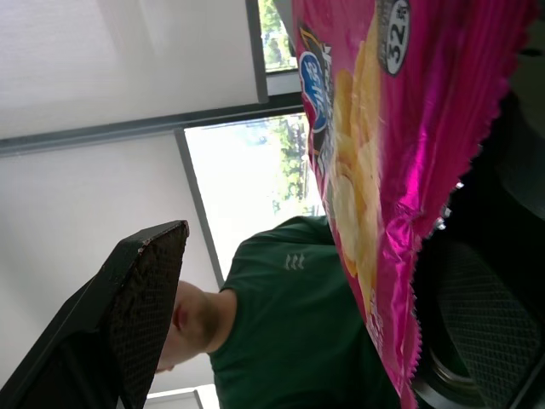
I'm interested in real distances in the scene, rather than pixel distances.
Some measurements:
Question: Distance between the spot at (388, 85) and the spot at (476, 379) please
Answer: ~2.7 inches.

Question: How far do you reckon the spot at (387, 267) is from the spot at (370, 44)?
Answer: ~2.2 inches.

Question: Which object has the greater depth, the spot at (264, 66) or the spot at (387, 267)?
Answer: The spot at (264, 66).

Question: Which is closest to the camera between the spot at (177, 339) and the spot at (388, 85)?
Answer: The spot at (388, 85).

Question: please estimate depth for the spot at (476, 379)
Answer: ~3.0 inches.

Question: How far off is the spot at (370, 44) from whoever took this picture?
Answer: ~3.2 inches.

